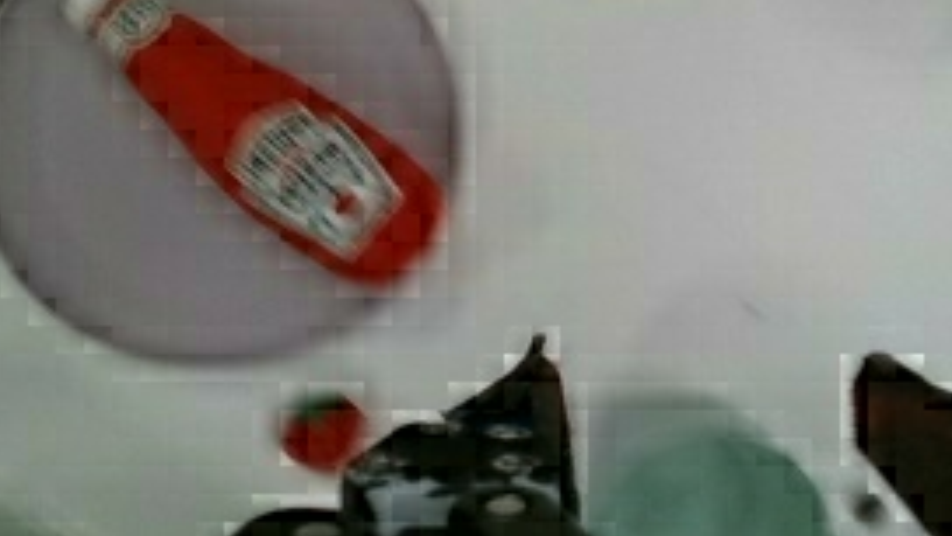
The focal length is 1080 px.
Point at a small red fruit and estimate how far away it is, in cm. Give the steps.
Position in the image: (323, 429)
Opposite edges: (281, 432), (365, 432)
Size in pixels = 365 − 281 = 84 px
Actual size ≈ 4.5 cm
Depth = focal length × actual size ÷ size in pixels = 1080 × 4.5 ÷ 84 = 57.9 cm
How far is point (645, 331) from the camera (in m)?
0.59
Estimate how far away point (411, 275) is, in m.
0.58
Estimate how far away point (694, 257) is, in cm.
58.7
